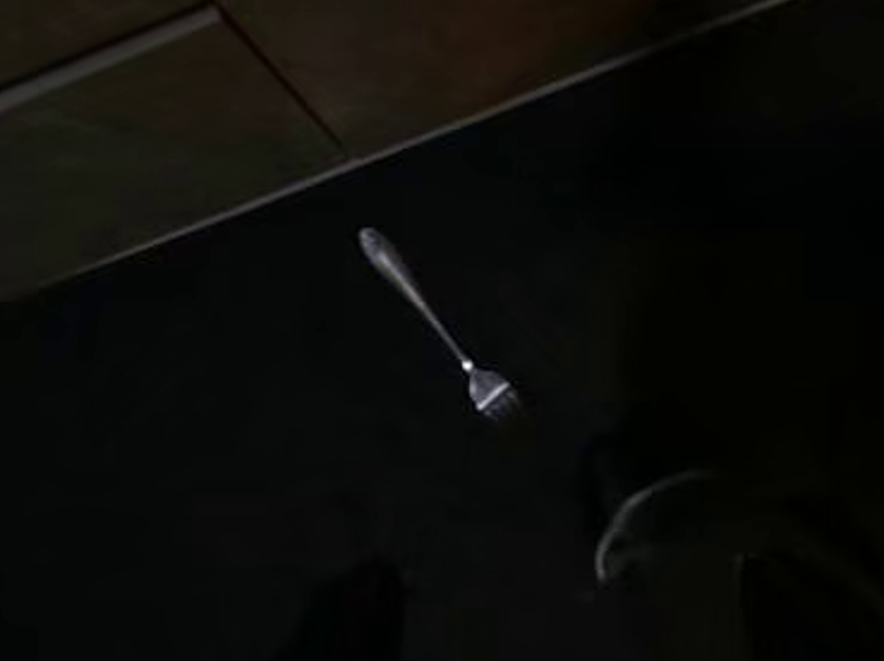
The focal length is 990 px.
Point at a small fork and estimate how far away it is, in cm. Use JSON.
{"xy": [494, 398], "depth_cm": 64.5}
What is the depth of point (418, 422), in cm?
64.8
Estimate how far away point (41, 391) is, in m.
0.66
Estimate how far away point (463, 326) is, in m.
0.64
